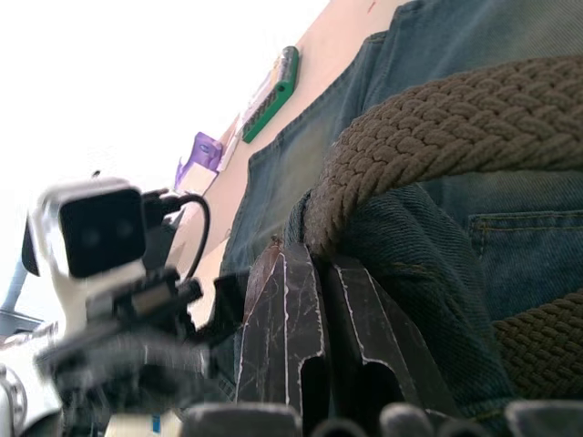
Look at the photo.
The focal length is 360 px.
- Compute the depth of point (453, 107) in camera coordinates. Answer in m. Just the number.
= 0.073
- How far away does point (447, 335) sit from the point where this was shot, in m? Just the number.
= 0.092
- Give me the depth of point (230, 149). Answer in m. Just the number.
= 0.703
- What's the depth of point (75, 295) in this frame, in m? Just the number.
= 0.172
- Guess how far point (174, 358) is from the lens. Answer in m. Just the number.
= 0.139
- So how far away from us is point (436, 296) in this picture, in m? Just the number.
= 0.092
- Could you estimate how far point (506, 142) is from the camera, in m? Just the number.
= 0.067
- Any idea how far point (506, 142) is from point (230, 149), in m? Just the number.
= 0.666
